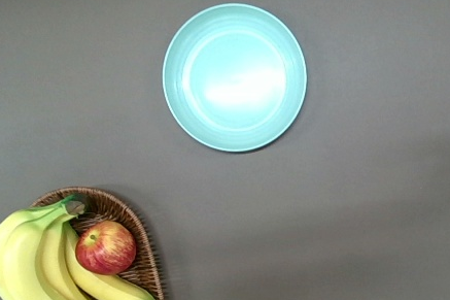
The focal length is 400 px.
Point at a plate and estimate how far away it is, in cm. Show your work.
Position in the image: (235, 70)
Edges: (234, 3), (234, 151)
Apparent size = 151 - 3 = 148 px
Physical size: about 19.9 cm
Depth = focal length * physical size / apparent size = 400 * 19.9 / 148 = 53.8 cm
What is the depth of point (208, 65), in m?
0.56
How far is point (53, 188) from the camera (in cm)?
59.6
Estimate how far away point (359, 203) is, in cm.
58.4
